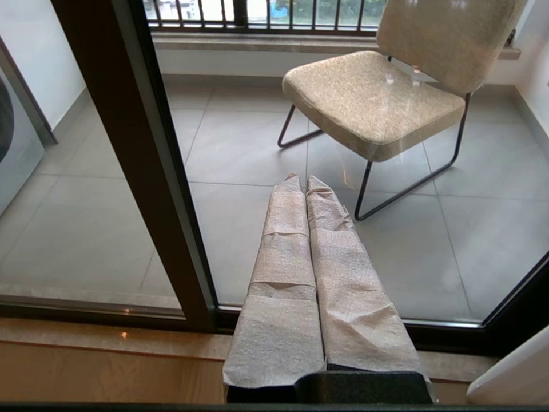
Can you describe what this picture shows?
A gripper with two fingers wrapped in beige material points toward a dark-framed glass door, with an upholstered chair on a grey tiled balcony beyond it.
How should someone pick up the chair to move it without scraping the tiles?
Lift it by its frame
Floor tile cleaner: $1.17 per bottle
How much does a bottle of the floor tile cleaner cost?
A bottle of the floor tile cleaner costs $1.17.
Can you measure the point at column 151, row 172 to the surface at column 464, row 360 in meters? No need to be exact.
1.10m
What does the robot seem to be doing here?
It seems to be facing a glass door by the balcony, with nothing in its gripper.
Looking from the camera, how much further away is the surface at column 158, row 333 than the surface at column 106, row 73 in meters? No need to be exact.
0.70m
